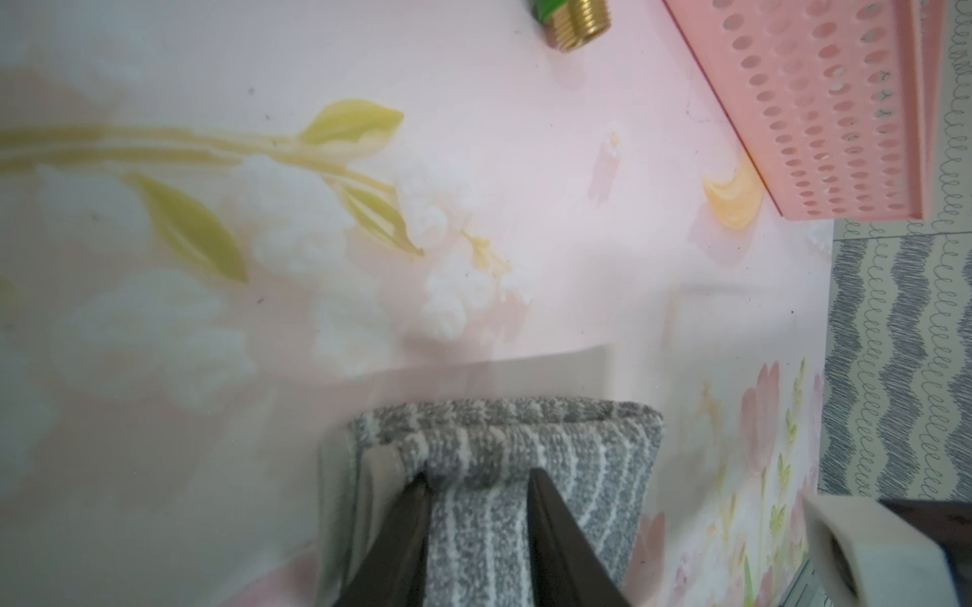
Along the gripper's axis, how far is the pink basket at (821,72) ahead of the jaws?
6.2 inches
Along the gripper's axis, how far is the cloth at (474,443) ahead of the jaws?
0.3 inches
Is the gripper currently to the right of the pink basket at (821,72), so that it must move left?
No
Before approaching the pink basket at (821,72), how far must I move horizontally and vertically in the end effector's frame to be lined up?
Right: 7.4 inches, up: 4.2 inches
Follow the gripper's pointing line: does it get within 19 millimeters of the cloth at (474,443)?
Yes
